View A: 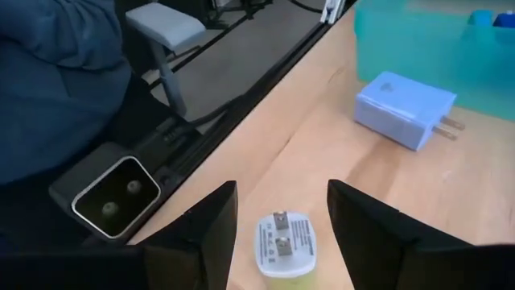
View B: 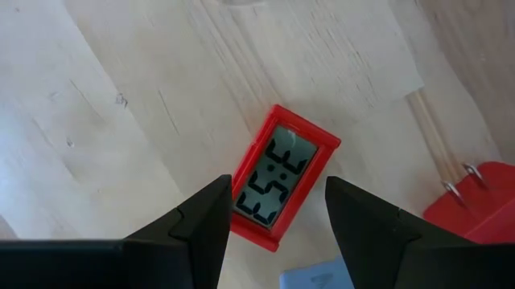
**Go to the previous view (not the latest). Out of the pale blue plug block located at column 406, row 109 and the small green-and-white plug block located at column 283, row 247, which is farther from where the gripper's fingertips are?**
The pale blue plug block

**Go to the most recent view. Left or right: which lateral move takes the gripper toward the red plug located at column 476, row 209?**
Right

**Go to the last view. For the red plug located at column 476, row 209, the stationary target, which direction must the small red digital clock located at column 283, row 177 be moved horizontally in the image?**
Right

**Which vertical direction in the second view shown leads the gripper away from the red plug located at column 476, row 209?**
Up

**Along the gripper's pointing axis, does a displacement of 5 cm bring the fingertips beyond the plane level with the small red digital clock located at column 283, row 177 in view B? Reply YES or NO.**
YES

